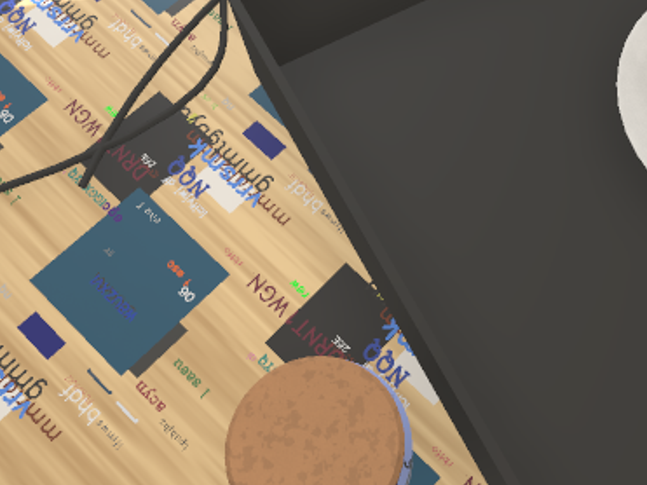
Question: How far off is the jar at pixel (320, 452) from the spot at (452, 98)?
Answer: 9.7 inches

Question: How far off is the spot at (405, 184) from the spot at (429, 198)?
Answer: 0.6 inches

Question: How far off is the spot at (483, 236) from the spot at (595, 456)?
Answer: 5.0 inches

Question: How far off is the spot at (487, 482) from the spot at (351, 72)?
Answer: 9.4 inches

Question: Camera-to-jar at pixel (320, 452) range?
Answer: 10.3 inches

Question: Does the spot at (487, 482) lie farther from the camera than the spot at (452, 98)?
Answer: nope

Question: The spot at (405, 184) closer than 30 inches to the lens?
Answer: yep

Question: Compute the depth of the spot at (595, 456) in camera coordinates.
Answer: 14.6 inches

